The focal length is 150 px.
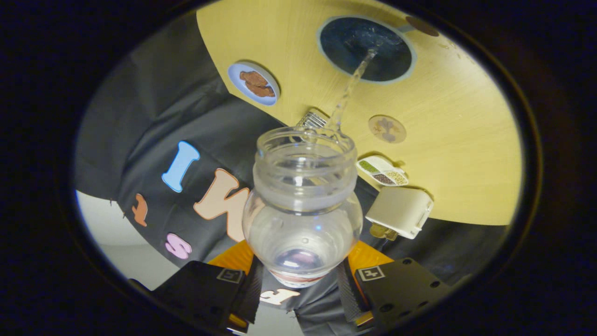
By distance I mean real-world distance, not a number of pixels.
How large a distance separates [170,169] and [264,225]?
0.904 metres

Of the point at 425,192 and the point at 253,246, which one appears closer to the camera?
the point at 253,246

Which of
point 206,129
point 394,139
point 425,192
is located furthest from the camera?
point 206,129

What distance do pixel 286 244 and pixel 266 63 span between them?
422 mm

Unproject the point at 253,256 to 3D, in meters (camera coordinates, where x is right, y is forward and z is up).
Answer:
(-0.035, 0.092, -0.068)

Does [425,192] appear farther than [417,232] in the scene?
Yes

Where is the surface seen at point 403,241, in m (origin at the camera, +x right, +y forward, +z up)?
(0.589, 0.662, -0.454)

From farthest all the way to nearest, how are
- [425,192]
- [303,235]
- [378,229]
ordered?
[378,229]
[425,192]
[303,235]

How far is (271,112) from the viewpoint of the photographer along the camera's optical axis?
583mm

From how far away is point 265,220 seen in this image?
0.080 meters

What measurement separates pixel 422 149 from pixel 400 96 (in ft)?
0.477

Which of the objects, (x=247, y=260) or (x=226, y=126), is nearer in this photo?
(x=247, y=260)

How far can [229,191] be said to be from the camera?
66.8 centimetres

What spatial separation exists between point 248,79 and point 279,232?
1.591 ft

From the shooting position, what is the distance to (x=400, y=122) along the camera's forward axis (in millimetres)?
235

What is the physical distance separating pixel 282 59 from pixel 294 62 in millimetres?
32

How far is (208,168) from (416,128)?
81.1 centimetres

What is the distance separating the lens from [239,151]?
0.676 meters

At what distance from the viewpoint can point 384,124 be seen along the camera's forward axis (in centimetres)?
27.0

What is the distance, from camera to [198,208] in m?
0.646

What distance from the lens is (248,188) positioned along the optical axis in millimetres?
679

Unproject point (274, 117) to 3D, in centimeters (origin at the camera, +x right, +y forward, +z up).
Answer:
(-12.9, 67.8, 30.8)

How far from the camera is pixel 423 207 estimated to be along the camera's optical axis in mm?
325
